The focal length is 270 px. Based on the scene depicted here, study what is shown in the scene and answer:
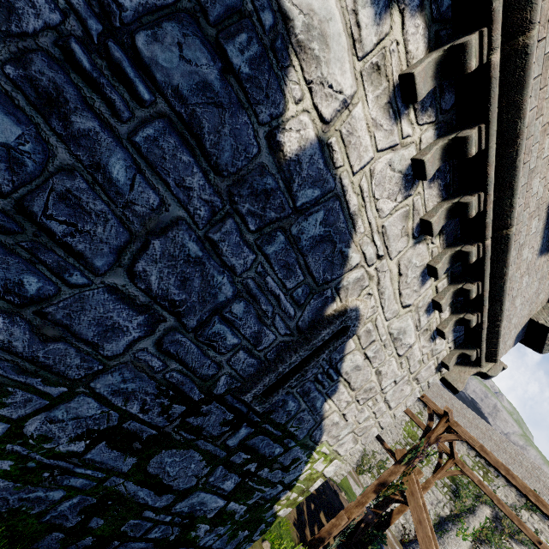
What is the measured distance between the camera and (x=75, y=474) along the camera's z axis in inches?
137

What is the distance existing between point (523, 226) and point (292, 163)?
452cm

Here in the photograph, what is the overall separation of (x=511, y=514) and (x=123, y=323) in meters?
19.2

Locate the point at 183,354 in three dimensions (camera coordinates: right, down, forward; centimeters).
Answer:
(-114, 100, 342)

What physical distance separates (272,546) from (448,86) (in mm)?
12612

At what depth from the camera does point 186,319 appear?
3221 mm

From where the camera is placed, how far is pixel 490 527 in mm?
26734

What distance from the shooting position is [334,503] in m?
15.8

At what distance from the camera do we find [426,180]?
12.1ft

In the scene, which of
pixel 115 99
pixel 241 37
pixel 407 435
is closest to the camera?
pixel 115 99

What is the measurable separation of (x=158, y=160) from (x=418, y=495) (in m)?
15.1

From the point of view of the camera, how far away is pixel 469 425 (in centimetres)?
3262

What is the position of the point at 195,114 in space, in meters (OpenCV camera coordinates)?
(-0.69, -1.39, 2.38)

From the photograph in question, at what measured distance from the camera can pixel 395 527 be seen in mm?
29859

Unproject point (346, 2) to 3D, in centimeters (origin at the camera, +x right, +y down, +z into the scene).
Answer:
(67, -250, 252)

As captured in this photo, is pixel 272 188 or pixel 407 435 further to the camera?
pixel 407 435

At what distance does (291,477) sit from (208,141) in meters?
6.85

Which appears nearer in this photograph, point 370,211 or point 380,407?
point 370,211

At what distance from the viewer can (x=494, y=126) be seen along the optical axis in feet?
11.3

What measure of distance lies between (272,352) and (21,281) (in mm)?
2982

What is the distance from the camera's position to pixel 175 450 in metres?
4.11

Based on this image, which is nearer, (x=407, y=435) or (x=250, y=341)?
(x=250, y=341)

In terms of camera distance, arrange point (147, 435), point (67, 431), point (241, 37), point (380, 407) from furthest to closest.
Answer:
point (380, 407) > point (147, 435) > point (67, 431) > point (241, 37)
